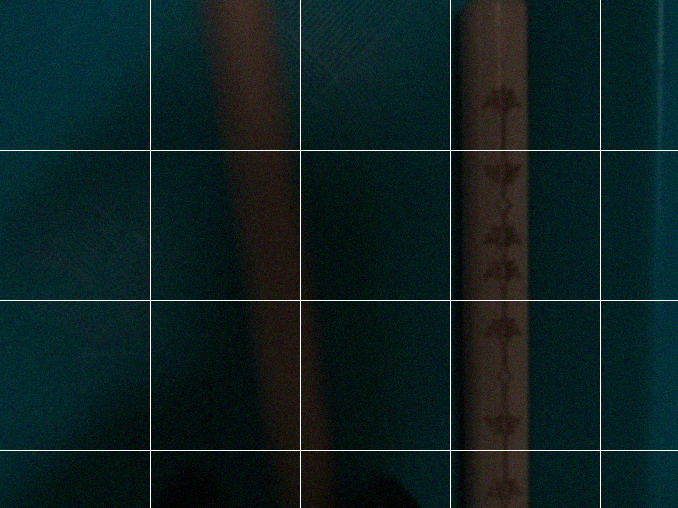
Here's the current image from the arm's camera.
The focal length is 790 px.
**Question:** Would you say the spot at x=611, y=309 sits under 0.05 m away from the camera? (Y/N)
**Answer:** N.

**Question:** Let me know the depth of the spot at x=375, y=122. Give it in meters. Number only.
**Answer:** 0.10

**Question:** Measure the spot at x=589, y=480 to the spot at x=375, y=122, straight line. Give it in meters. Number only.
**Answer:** 0.05

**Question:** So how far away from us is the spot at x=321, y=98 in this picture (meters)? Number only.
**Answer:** 0.10

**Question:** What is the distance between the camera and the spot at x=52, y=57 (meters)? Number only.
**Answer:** 0.09

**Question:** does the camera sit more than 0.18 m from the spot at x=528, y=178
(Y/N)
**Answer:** N.

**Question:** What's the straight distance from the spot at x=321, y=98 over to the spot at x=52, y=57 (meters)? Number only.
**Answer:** 0.03

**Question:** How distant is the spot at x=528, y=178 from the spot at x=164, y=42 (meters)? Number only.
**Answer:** 0.05

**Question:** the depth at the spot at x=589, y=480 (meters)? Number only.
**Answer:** 0.10

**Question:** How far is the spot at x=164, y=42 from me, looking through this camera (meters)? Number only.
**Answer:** 0.10

